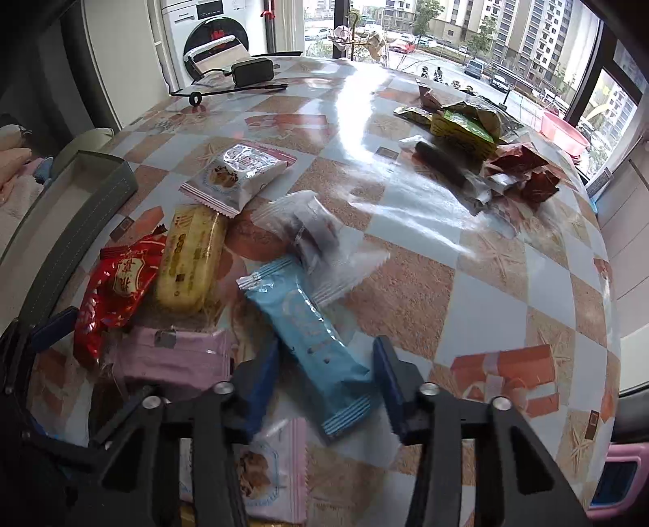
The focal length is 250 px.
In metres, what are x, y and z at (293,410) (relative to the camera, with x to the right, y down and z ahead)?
(-0.017, 0.066, 0.111)

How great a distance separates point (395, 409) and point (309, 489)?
6.8 centimetres

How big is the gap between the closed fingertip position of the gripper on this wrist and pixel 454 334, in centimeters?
7.3

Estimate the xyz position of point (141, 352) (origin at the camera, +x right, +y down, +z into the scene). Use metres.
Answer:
(-0.104, 0.042, 0.107)

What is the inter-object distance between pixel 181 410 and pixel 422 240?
0.539 ft

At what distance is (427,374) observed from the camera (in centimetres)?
12.0

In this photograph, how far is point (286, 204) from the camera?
15.1 centimetres

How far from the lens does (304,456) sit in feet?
0.327

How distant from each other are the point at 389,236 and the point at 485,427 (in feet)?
0.419

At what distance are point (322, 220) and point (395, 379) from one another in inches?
3.62

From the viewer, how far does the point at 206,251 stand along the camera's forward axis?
135 mm

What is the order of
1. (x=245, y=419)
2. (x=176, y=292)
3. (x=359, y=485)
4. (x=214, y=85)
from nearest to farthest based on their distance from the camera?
(x=245, y=419)
(x=359, y=485)
(x=176, y=292)
(x=214, y=85)

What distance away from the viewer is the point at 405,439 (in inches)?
2.55

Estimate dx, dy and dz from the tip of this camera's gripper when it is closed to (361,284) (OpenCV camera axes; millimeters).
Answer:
(19, -32, 15)

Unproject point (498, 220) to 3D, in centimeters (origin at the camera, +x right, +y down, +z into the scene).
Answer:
(14.8, -4.9, 17.5)

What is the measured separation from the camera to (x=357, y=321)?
0.438 ft

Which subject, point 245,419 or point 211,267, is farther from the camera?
point 211,267

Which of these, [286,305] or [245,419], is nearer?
[245,419]

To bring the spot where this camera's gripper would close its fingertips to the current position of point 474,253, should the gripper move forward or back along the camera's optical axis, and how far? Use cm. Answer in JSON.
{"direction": "forward", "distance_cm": 2.8}

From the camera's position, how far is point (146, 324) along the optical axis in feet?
0.418

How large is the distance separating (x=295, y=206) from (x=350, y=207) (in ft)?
0.144

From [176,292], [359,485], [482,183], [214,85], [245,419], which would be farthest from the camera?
[214,85]

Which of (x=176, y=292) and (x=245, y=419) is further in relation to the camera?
(x=176, y=292)

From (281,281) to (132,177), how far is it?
19.7cm

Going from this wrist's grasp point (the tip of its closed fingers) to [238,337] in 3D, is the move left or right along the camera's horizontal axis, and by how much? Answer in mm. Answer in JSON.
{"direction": "left", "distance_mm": 49}

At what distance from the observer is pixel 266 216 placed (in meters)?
0.152

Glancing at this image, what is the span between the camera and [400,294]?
14.1 cm
